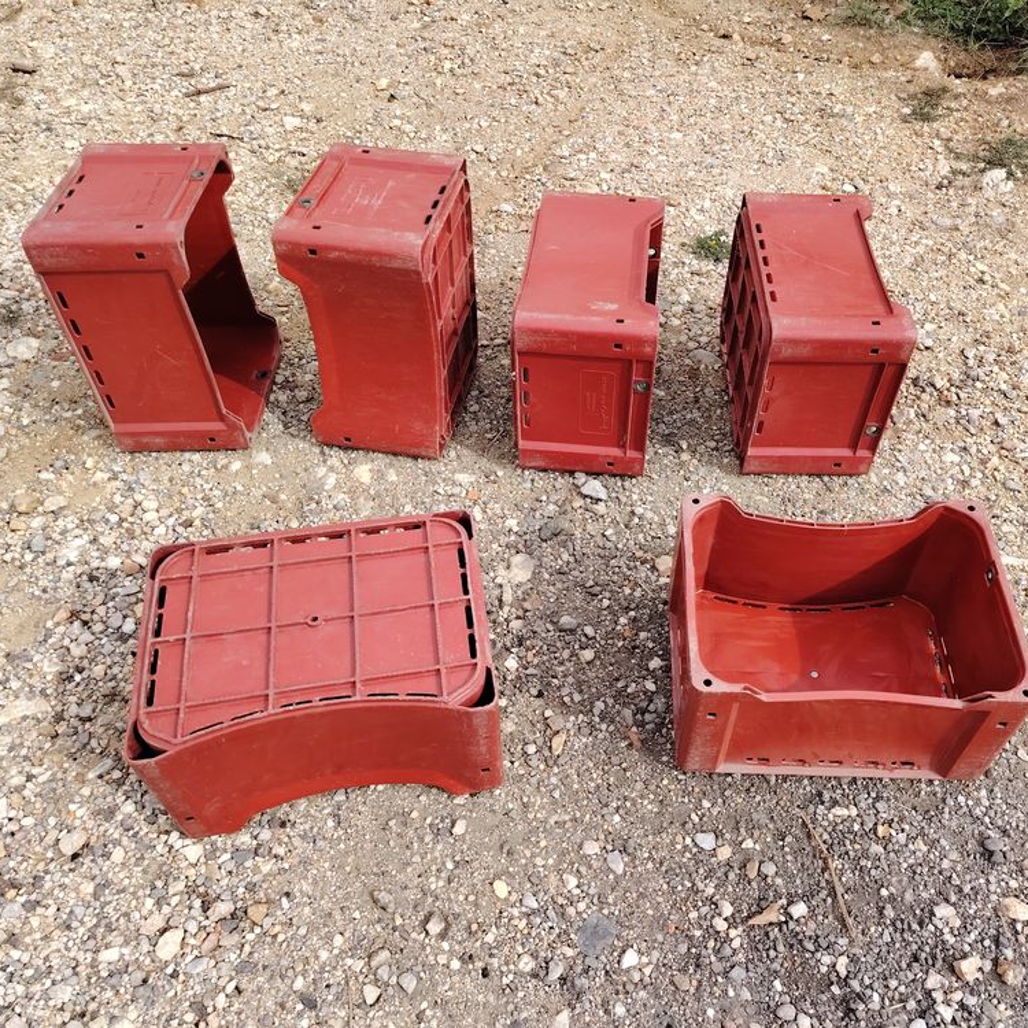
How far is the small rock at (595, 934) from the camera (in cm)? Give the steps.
Endpoints: (595, 912), (595, 956)
Real span ≈ 7.1 cm
Apparent span = 956 − 912 = 44 px
Focal length ≈ 950 px
Distance = focal length × real span / apparent span = 950 × 7.1 / 44 = 153.3 cm
